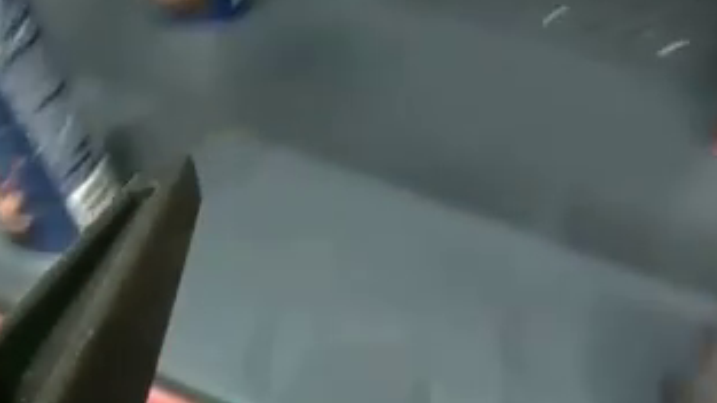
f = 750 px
measured depth of pixel (308, 1):
18.1 in
pixel (369, 381) camera depth:
12.5 in
pixel (463, 360) ↔ pixel (434, 321) distance:
0.9 in
relative depth pixel (571, 88) wrt pixel (463, 360):
3.3 in
direct distance pixel (369, 381)–pixel (408, 195):
3.8 in
